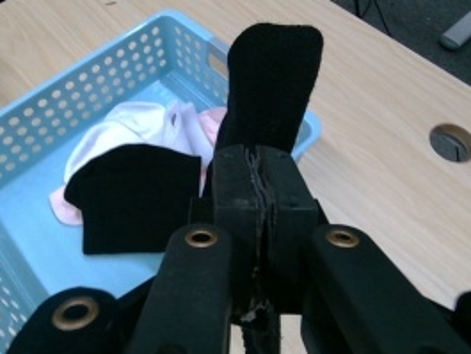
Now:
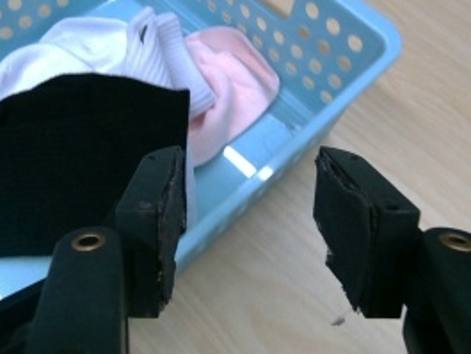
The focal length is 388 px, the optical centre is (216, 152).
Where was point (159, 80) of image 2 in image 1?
[183, 149]
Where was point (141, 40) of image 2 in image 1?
[172, 123]
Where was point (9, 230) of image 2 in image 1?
[96, 239]
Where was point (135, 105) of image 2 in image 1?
[170, 165]
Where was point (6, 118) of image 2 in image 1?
[92, 171]
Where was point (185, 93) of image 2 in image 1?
[199, 158]
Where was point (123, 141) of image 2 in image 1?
[163, 185]
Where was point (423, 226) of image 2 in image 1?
hidden
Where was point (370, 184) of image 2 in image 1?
on the gripper
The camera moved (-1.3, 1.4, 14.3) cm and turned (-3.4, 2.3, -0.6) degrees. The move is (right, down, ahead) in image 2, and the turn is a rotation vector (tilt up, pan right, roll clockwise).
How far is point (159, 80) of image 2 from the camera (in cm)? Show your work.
In image 1: (183, 149)
Lens distortion: small
With the camera's turn undone = (183, 149) rotated by (3.4, -2.3, 0.6) degrees = (167, 125)
Disparity in y = 125 - 80 = 45 px
Pixels from centre = 125 - 152 = -27 px
Depth = (focal length * move down - pixels from centre * move ahead) / disparity = (388 * 1.4 - (-27) * 14.3) / 45 = (543.2 - (-386.1)) / 45 = 929.3 / 45 = 20.7 cm
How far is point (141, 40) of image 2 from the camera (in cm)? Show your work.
In image 1: (172, 123)
Lens distortion: small
With the camera's turn undone = (172, 123) rotated by (3.4, -2.3, 0.6) degrees = (156, 99)
Disparity in y = 99 - 40 = 59 px
Pixels from centre = 99 - 152 = -53 px
Depth = (focal length * move down - pixels from centre * move ahead) / disparity = (388 * 1.4 - (-53) * 14.3) / 59 = (543.2 - (-757.9)) / 59 = 1301.1 / 59 = 22.1 cm
